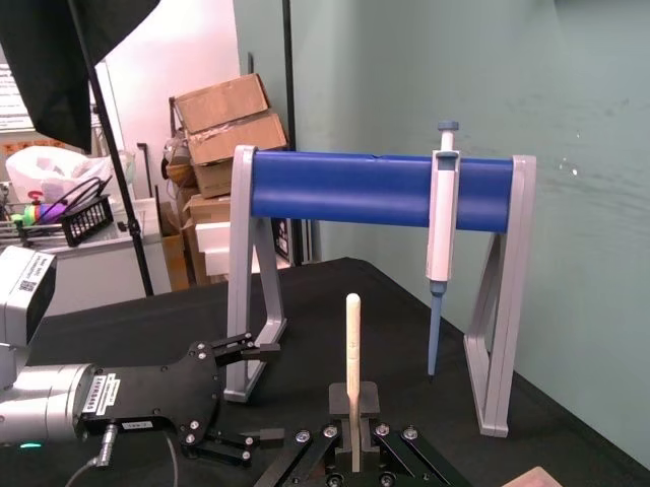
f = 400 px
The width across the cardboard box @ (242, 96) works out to 0.15 metres.
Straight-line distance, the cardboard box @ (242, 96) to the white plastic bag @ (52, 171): 0.77 metres.
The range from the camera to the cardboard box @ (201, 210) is 1.67 metres.
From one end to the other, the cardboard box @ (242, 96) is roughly 0.35 metres.
